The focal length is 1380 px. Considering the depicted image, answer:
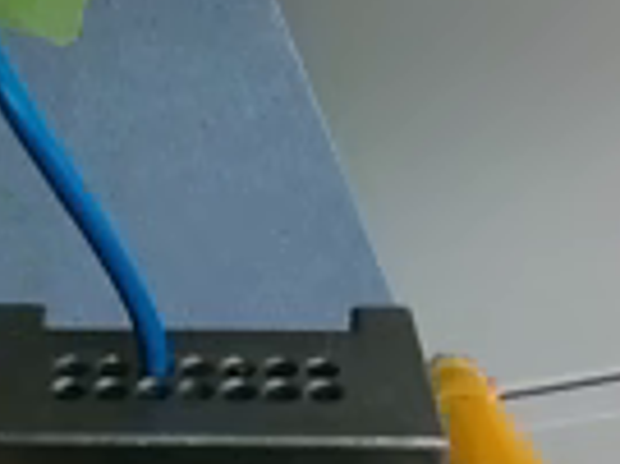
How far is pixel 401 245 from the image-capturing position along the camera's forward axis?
2.644 ft

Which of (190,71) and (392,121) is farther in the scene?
(392,121)

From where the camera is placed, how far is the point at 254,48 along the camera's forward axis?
2.084 feet

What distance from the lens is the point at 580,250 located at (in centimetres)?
79.0

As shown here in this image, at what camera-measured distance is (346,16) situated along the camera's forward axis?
78.8 cm

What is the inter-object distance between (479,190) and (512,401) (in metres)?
0.12

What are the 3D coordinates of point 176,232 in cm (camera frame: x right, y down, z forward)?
(-6.5, 0.0, 67.5)

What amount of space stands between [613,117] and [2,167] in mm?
351

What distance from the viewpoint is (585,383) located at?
0.78 metres

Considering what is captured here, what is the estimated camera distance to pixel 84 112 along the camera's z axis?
0.64 metres

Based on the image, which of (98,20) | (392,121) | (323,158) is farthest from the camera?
(392,121)

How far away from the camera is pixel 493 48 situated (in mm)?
792

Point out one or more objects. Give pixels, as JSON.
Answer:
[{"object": "black connector", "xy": [190, 434]}]

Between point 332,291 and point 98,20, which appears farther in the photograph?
point 332,291

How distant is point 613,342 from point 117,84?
0.32m

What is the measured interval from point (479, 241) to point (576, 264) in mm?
54

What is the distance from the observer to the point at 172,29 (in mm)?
624

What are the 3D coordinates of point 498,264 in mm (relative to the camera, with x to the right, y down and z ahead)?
(106, 18, 797)
